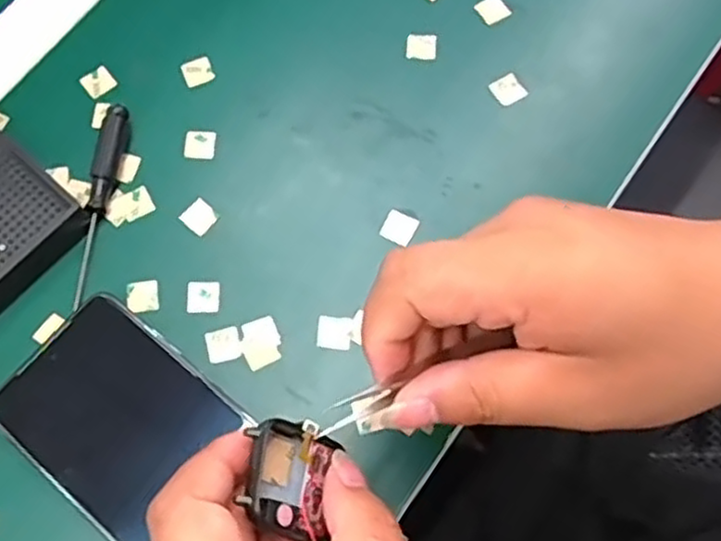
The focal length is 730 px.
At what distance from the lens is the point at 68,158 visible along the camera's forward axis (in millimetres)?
376

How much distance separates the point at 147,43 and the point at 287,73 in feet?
0.269

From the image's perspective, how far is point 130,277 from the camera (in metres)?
0.354

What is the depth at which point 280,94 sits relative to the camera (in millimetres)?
394

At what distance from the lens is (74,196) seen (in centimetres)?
36.6

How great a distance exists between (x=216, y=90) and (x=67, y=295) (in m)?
0.136

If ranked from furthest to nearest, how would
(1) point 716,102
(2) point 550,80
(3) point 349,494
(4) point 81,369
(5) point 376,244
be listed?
1. (1) point 716,102
2. (2) point 550,80
3. (5) point 376,244
4. (4) point 81,369
5. (3) point 349,494

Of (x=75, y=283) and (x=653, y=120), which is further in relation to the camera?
(x=653, y=120)

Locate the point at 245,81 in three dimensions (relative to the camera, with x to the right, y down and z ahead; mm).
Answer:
(-63, -104, 396)

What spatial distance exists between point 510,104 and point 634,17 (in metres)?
0.096

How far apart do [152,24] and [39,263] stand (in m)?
0.151

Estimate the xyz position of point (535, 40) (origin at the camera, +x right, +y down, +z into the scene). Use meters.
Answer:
(0.097, -0.128, 0.416)

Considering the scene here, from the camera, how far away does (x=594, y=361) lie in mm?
223

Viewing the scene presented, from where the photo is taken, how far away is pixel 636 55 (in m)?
0.419

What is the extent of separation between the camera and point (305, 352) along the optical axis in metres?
0.345

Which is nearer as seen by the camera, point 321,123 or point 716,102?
point 321,123

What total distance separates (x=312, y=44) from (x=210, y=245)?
13.0 cm

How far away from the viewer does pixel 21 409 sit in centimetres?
31.7

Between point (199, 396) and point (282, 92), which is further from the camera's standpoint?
point (282, 92)

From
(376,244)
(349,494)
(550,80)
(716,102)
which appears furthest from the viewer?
(716,102)

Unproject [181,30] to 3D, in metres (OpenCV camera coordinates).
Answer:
(-0.101, -0.135, 0.403)

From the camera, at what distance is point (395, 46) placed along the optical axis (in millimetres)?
409

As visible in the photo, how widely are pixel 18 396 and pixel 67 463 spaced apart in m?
0.039
